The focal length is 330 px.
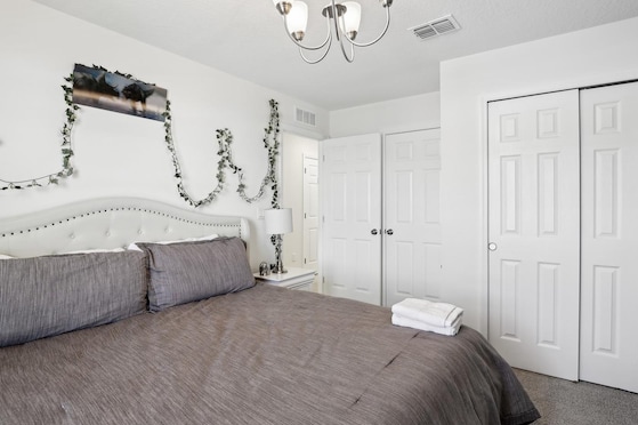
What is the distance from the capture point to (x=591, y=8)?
2.01 metres

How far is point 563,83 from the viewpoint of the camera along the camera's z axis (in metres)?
2.35

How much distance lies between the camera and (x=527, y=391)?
2267 mm

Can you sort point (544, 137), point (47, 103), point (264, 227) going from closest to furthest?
point (47, 103) < point (544, 137) < point (264, 227)

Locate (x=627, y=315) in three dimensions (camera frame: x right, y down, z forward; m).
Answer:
(2.11, 0.70, 2.22)

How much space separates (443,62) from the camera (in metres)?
2.81

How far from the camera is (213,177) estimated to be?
302cm

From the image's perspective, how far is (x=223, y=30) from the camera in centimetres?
233

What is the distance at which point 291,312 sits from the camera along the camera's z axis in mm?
1957

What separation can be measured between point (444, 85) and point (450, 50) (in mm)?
291

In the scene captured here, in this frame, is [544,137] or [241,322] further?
[544,137]

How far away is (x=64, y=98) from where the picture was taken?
6.97ft

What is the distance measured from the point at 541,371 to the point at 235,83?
140 inches

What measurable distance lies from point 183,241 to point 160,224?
24 cm

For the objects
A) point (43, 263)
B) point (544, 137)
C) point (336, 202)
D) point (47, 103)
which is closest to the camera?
point (43, 263)

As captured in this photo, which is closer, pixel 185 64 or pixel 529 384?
pixel 529 384

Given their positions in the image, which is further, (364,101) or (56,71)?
(364,101)

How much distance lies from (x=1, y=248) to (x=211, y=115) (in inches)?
68.1

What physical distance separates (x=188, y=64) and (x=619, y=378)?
13.2ft

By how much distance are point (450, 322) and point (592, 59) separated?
2168mm

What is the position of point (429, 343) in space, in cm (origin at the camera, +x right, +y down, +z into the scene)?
(50, 59, 149)

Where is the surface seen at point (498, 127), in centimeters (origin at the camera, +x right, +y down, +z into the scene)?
(144, -68, 261)

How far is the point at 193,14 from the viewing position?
6.99 feet
